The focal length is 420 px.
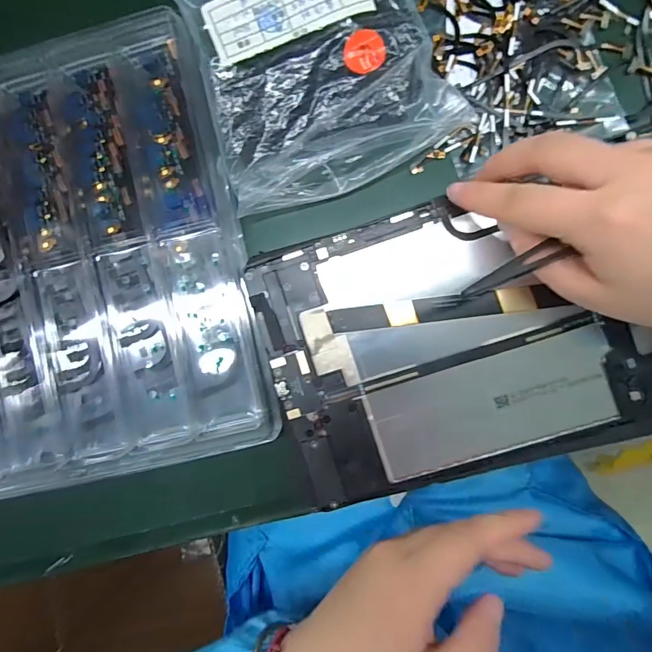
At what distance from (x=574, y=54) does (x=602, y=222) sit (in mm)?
154

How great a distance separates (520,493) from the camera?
1.224 feet

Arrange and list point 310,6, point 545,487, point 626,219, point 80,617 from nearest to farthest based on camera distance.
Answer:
1. point 626,219
2. point 310,6
3. point 545,487
4. point 80,617

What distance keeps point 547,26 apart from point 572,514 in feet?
1.179

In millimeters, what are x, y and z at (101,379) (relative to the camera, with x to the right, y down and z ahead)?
(-141, 33, 257)

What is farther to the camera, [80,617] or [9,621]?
[80,617]

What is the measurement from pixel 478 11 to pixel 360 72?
8.2cm

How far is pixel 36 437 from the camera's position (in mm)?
270

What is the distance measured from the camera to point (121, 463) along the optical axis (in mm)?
251

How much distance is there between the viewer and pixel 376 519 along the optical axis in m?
0.378

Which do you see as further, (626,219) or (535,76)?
(535,76)

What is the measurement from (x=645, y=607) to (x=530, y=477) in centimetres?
10.4

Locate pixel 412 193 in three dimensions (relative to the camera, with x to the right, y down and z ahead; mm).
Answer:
(53, -84, 269)

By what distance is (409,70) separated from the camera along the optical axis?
0.799 feet

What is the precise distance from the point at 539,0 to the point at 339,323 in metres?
0.230

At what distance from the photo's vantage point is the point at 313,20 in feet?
0.794

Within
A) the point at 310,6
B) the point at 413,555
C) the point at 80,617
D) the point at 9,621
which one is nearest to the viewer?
the point at 413,555

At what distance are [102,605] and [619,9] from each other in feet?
3.533

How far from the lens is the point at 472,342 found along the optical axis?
24.0 centimetres

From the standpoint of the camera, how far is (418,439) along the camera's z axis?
404 millimetres

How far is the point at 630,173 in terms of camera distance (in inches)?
6.66

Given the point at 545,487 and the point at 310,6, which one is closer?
the point at 310,6

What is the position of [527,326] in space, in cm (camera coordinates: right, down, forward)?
(10.8, 0.0, 23.7)
